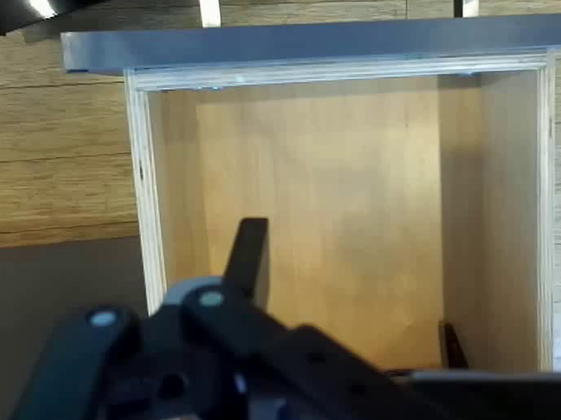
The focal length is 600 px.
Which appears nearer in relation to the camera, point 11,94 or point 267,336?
point 267,336

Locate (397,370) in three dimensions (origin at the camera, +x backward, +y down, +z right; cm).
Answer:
(-49.1, 13.1, 9.6)

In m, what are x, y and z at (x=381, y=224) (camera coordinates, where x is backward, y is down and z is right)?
(-0.466, 0.011, 0.080)

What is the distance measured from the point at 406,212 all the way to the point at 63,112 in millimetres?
963

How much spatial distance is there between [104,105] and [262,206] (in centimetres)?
88.3

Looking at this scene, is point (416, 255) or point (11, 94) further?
point (11, 94)

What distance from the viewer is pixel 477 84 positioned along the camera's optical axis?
446 mm

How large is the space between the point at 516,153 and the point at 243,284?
331mm

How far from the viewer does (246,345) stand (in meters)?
0.10

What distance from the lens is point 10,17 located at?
1066 mm

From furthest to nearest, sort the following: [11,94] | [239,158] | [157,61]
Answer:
[11,94] → [239,158] → [157,61]

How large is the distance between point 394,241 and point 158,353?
0.37 m

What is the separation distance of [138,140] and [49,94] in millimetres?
979

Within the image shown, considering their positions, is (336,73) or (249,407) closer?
(249,407)

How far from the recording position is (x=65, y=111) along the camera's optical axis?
123.7cm

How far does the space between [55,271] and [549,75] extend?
0.85m

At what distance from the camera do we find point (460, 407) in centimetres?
8.8

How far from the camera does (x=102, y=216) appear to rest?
4.187ft

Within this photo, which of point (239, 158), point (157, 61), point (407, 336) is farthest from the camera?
point (407, 336)

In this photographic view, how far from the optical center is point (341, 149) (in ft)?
1.48

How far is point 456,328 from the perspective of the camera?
1.598 feet

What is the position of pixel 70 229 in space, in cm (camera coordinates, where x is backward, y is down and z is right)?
(-127.8, 3.8, -43.7)

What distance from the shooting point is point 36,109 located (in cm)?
123.1
